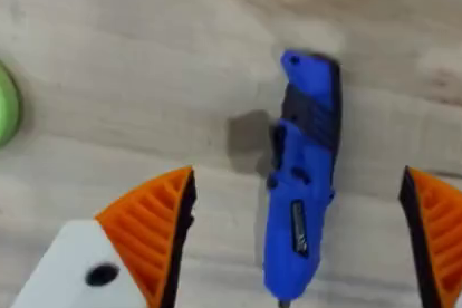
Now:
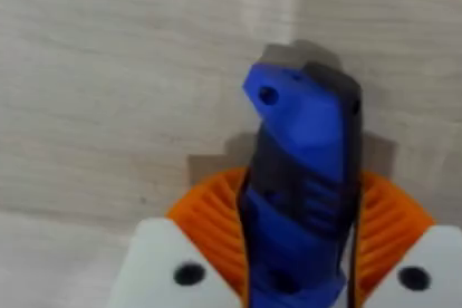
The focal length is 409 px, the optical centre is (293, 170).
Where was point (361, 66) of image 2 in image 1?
[336, 59]
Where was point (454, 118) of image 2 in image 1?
[390, 90]
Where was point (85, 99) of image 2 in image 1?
[187, 78]
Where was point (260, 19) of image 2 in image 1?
[283, 34]
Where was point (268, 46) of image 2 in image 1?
[287, 48]
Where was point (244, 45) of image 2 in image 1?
[274, 47]
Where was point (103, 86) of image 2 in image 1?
[198, 70]
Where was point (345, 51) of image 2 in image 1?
[327, 51]
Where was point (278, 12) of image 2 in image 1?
[292, 30]
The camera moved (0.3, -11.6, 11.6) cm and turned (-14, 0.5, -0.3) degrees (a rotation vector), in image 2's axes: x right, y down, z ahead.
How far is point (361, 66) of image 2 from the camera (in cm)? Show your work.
Match in image 1: (336, 59)
Lens distortion: small
Corrected for the turn = (336, 59) rotated by (14, -0.5, 0.3) degrees = (338, -58)
Disparity in y = -58 - 66 = -124 px
Pixels from centre = -58 - 170 = -228 px
Depth = (focal length × move down - pixels from centre × move ahead) / disparity = (409 × (-11.6) - (-228) × 11.6) / (-124) = (-4744.4 - (-2644.8)) / (-124) = -2099.6 / (-124) = 16.9 cm
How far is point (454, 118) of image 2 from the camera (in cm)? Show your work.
Match in image 1: (390, 90)
Lens distortion: small
Corrected for the turn = (390, 90) rotated by (14, -0.5, 0.3) degrees = (395, -20)
Disparity in y = -20 - 118 = -138 px
Pixels from centre = -20 - 170 = -190 px
Depth = (focal length × move down - pixels from centre × move ahead) / disparity = (409 × (-11.6) - (-190) × 11.6) / (-138) = (-4744.4 - (-2204)) / (-138) = -2540.4 / (-138) = 18.4 cm
